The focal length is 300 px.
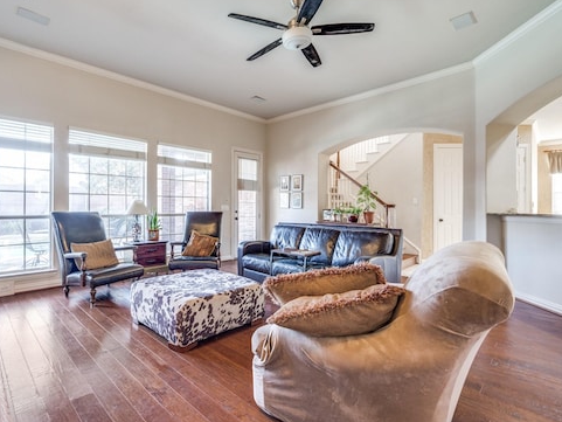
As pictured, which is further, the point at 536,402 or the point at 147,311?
the point at 147,311

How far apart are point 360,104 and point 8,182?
5.51 metres

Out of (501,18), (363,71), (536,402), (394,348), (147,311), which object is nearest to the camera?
(394,348)

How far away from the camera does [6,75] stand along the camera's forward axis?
347cm

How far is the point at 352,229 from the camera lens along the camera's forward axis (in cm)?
415

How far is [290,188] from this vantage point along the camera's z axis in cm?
652

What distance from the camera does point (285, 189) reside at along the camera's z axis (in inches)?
260

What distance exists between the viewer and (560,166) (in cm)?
816

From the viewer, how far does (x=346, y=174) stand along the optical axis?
676cm

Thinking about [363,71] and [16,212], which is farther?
[363,71]

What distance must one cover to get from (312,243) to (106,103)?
377cm

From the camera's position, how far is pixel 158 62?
160 inches

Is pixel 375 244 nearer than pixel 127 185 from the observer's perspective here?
Yes

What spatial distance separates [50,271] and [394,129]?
18.4ft

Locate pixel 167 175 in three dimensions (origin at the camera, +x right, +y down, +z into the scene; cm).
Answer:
(-207, -64, 525)

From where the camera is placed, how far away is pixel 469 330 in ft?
3.68

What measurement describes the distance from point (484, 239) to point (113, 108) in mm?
5625

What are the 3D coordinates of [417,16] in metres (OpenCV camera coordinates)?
(1.42, -2.04, 3.25)

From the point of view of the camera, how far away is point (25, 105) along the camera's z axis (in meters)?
3.62

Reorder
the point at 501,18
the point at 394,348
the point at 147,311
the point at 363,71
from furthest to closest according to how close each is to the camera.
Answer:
the point at 363,71
the point at 501,18
the point at 147,311
the point at 394,348

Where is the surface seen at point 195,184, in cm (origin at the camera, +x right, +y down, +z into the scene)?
(-169, -53, 571)

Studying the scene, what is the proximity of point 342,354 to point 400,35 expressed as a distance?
3656 millimetres

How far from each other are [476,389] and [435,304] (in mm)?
1379
